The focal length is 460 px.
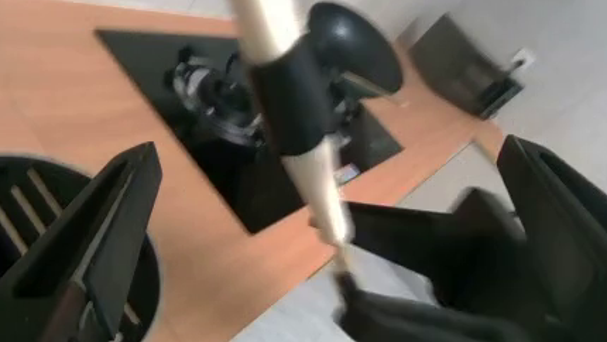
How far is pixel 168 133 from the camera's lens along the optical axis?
0.69 metres

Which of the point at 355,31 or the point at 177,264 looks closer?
the point at 177,264

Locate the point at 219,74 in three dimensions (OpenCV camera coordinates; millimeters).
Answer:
(-155, -178, 842)

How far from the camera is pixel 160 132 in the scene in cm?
67.6

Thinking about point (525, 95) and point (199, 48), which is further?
point (525, 95)

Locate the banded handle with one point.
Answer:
[299,99]

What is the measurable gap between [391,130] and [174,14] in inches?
22.94

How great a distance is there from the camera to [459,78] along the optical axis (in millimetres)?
1611

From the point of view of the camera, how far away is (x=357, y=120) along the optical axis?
1.06 metres

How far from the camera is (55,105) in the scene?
1.886 ft

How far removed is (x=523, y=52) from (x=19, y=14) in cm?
163.0

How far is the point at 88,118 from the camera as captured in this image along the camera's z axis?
0.60m

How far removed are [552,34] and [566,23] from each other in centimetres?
5.6

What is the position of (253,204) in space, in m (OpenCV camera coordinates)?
(-0.079, 0.052, 0.719)

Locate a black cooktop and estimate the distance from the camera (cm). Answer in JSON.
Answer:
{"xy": [257, 170], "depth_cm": 78.5}

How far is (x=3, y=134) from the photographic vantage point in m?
0.49

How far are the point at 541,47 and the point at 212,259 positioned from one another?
5.189 feet

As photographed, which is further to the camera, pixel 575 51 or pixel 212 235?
pixel 575 51

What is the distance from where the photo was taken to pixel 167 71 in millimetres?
785
